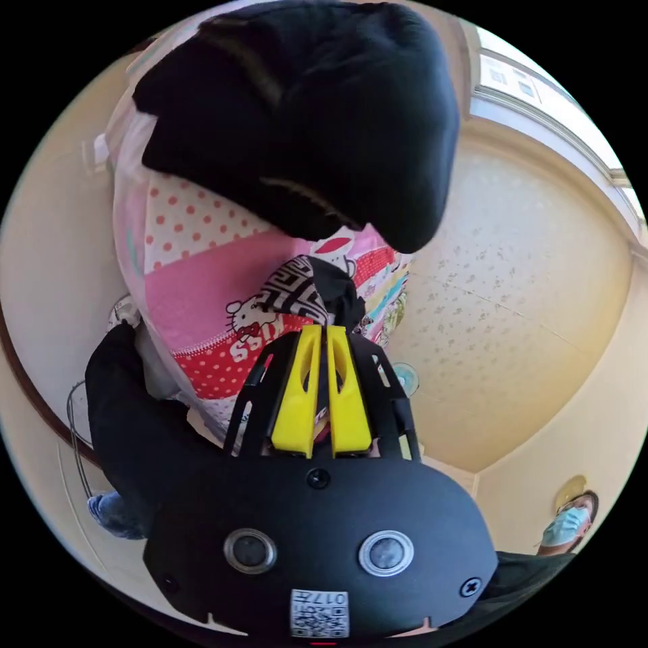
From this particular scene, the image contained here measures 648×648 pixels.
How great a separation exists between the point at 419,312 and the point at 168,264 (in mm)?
1539

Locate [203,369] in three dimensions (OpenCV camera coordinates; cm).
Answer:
(-16.3, 5.1, 21.8)

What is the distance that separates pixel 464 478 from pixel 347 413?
10.611ft

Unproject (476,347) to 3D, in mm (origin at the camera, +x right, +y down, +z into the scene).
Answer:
(1196, 129, 1249)

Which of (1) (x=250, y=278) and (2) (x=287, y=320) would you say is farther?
(2) (x=287, y=320)

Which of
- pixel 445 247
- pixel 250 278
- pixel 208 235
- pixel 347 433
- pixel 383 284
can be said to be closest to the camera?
pixel 347 433

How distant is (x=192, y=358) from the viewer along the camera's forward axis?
0.664 ft

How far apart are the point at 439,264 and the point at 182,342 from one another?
1.451 m

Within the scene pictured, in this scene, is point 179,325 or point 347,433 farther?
point 179,325

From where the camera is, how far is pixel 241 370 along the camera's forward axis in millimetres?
258

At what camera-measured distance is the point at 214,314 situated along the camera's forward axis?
194mm

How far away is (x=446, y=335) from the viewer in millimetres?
1357

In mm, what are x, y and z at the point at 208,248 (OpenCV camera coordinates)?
(-117, -81, 156)

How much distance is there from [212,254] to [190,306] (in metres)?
0.059

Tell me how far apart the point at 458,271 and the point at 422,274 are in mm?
264

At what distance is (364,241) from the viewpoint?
1.568ft

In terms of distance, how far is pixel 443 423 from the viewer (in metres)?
1.723

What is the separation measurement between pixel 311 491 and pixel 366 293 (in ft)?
2.113

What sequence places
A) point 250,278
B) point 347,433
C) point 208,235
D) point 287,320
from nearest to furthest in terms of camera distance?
1. point 347,433
2. point 208,235
3. point 250,278
4. point 287,320

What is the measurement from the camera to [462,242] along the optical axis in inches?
39.85

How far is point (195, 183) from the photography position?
11.4 cm

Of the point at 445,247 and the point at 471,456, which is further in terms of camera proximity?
the point at 471,456

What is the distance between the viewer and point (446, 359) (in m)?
1.437
